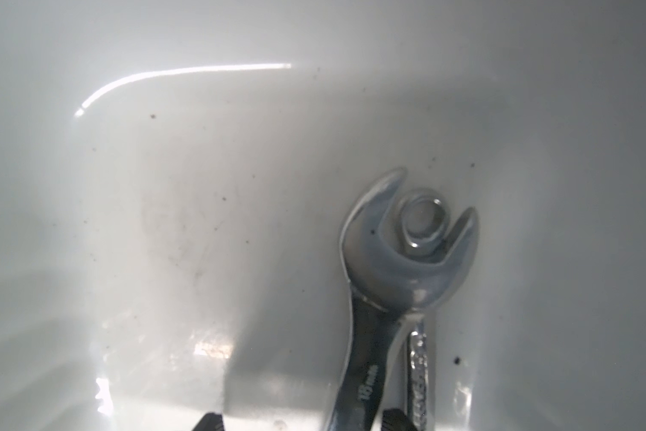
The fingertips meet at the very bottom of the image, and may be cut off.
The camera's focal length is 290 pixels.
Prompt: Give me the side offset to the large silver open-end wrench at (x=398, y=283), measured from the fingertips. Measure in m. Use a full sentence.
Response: Lining my fingers up with the large silver open-end wrench at (x=398, y=283) takes a sideways move of 0.031 metres right.

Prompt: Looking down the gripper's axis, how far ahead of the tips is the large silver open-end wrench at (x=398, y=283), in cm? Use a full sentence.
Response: The fingertips would come level with the large silver open-end wrench at (x=398, y=283) after a forward move of 1.2 centimetres.

